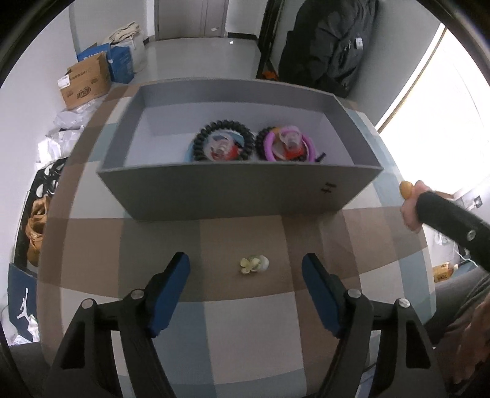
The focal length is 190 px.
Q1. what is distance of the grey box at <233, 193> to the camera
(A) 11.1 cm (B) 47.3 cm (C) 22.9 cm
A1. (A)

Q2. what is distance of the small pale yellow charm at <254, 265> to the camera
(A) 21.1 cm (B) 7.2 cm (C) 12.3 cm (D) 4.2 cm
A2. (C)

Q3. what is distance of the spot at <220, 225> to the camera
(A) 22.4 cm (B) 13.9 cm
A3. (B)

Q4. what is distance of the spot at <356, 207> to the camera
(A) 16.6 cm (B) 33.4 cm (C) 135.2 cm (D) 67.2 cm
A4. (A)

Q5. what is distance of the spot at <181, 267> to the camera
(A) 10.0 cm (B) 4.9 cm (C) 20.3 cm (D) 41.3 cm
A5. (A)

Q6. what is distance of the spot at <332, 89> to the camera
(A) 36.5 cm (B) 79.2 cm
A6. (A)

